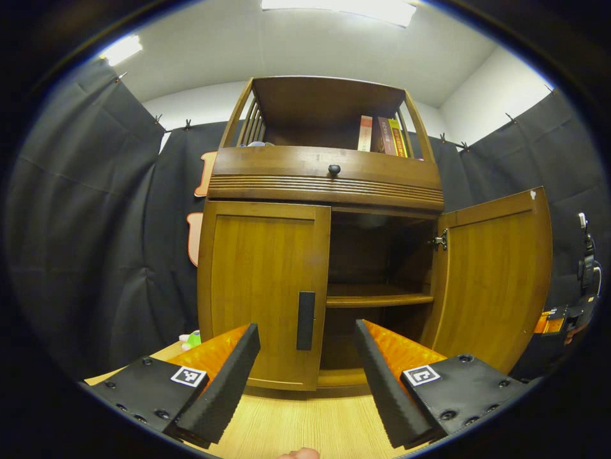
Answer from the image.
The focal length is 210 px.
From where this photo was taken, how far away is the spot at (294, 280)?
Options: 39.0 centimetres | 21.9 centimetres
39.0 centimetres
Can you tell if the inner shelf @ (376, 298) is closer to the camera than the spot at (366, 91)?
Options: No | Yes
Yes
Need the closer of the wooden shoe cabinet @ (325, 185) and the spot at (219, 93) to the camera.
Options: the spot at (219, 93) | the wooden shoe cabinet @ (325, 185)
the wooden shoe cabinet @ (325, 185)
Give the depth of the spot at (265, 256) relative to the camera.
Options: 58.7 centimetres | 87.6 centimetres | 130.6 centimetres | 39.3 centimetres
39.3 centimetres
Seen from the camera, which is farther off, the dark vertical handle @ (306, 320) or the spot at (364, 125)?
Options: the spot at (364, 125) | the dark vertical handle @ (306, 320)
the spot at (364, 125)
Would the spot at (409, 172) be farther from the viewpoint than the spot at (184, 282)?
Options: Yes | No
No
